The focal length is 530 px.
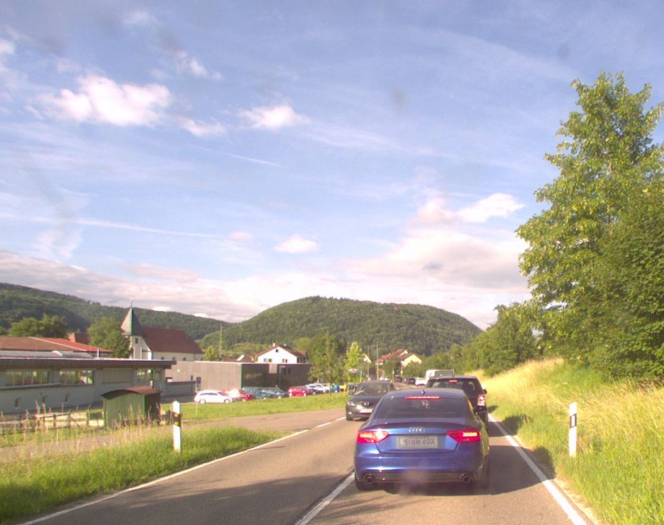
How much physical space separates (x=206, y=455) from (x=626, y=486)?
786 centimetres

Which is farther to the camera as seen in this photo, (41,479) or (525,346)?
(525,346)

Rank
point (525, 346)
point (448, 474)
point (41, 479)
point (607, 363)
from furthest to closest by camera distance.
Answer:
point (525, 346) > point (607, 363) > point (41, 479) > point (448, 474)

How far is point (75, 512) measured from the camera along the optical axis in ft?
21.4

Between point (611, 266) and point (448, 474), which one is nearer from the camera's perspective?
point (448, 474)

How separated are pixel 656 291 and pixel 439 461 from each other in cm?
1252

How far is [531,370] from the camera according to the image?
4468cm

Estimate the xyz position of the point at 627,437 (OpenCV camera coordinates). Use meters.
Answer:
(5.43, 3.06, 8.59)

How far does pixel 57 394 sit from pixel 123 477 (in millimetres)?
56342

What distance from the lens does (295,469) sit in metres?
8.89

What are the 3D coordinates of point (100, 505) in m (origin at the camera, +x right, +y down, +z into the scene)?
(-2.75, 2.95, 6.93)

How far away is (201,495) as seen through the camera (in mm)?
7203

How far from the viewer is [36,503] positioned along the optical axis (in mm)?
6856

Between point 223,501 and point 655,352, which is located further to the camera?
point 655,352

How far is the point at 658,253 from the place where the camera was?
611 inches

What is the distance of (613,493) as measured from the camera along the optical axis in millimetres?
5184

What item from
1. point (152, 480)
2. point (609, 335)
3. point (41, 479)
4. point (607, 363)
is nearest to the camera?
point (41, 479)

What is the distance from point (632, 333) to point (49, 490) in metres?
16.2

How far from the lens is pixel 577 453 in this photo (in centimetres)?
831

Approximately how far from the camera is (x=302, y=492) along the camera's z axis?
274 inches

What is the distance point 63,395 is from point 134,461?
5610cm

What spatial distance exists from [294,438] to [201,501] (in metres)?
7.37

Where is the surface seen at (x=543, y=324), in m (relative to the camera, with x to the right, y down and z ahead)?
(10.85, 2.92, 25.84)
